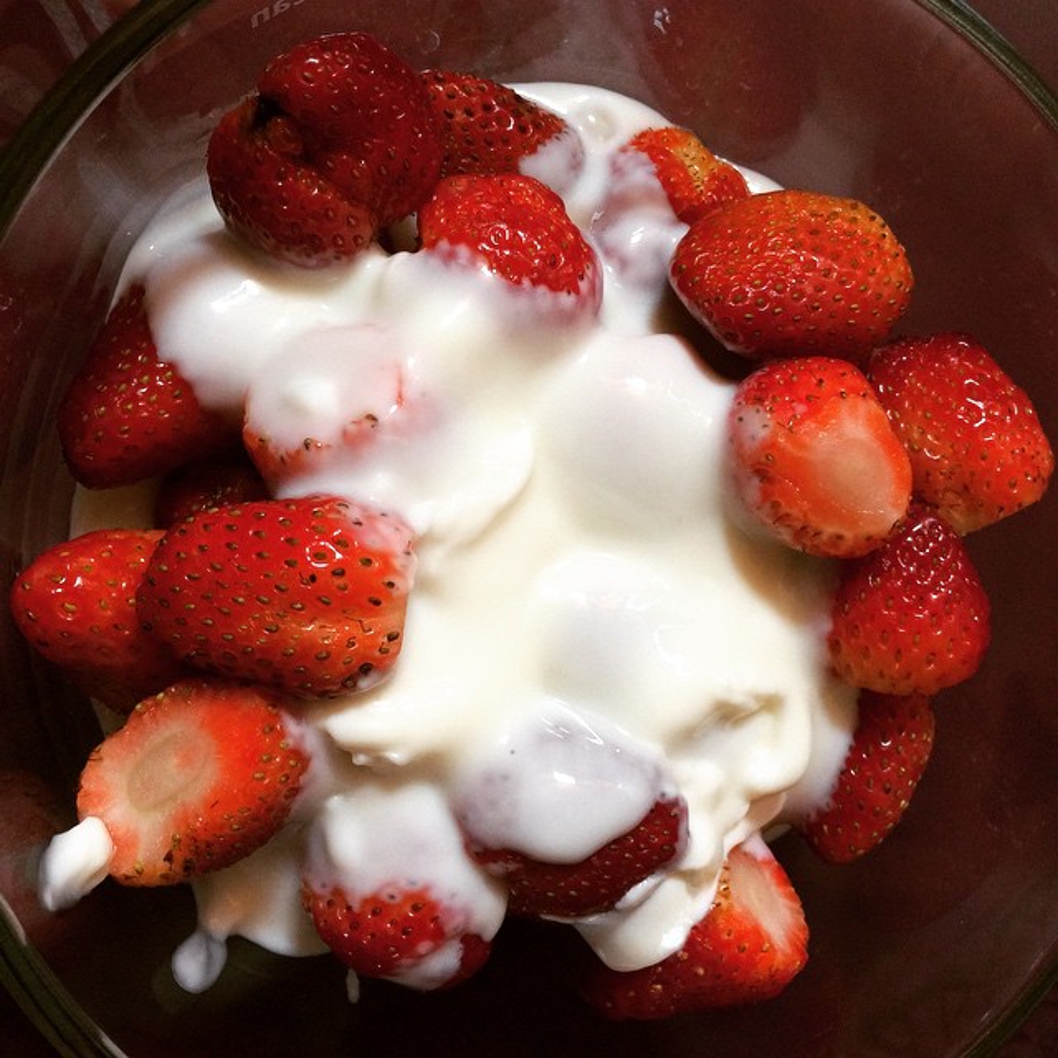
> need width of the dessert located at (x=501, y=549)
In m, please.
Roughly 0.151m
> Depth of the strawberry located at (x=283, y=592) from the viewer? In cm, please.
Roughly 27.2cm
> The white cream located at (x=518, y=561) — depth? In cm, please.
Roughly 29.5cm
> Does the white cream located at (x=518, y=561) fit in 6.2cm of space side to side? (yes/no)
No
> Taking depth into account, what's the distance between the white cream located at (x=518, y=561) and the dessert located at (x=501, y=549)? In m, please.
Roughly 0.003m
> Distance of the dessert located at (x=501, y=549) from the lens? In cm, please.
Roughly 29.4cm
